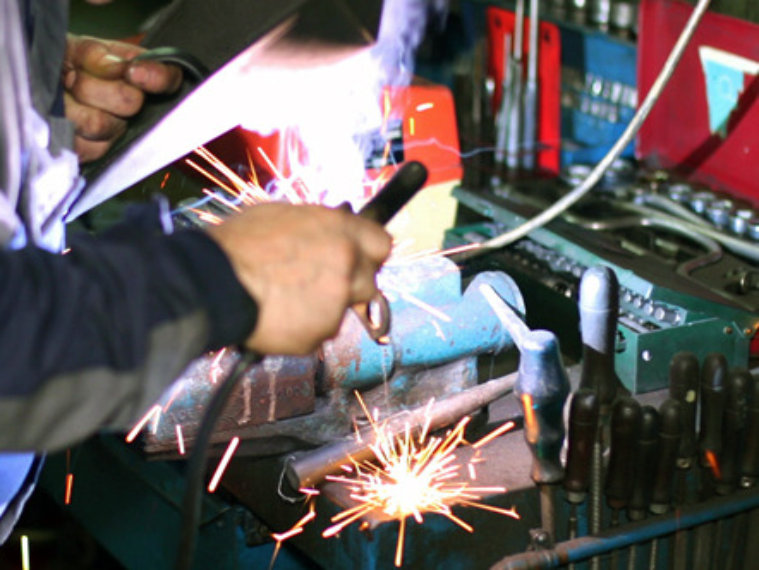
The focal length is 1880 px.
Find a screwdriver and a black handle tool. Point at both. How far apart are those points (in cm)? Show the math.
Screwdriver: pixel (598, 364), depth: about 151.6 cm
Black handle tool: pixel (579, 450), depth: about 143.2 cm
Gap in the image plane: about 6.9 cm
Depth gap = 151.6 - 143.2 = 8.4 cm
Straight-line distance = sqrt(gap in the image plane^2 + depth gap^2) = sqrt(6.9^2 + 8.4^2) = 10.9 cm
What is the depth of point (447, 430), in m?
1.544
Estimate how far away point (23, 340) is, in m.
1.044
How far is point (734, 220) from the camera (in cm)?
181.0
